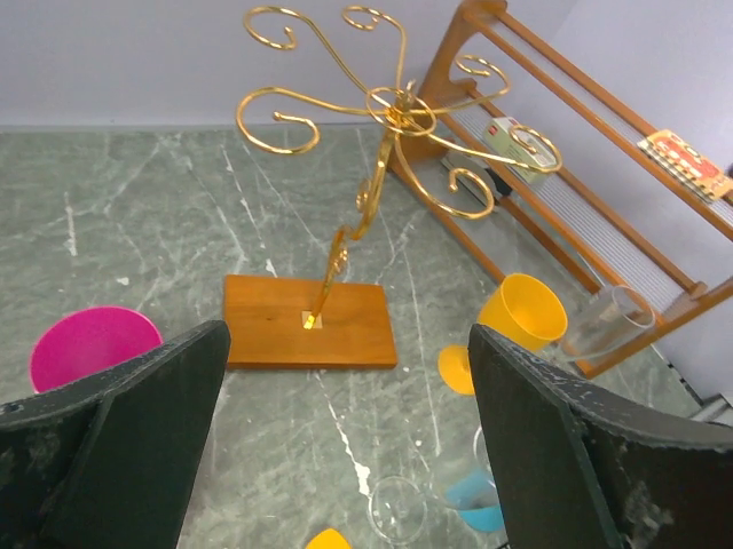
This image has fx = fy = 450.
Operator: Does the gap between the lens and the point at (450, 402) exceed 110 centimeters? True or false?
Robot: False.
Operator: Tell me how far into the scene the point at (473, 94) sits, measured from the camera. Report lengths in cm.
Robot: Approximately 76.7 centimeters.
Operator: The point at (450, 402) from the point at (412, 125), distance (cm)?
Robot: Approximately 37.4 centimeters.
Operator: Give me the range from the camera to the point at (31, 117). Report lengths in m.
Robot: Approximately 0.618 meters.
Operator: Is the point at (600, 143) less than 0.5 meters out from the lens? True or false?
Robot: False.
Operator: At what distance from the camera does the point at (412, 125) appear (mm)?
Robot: Approximately 336 millimeters.
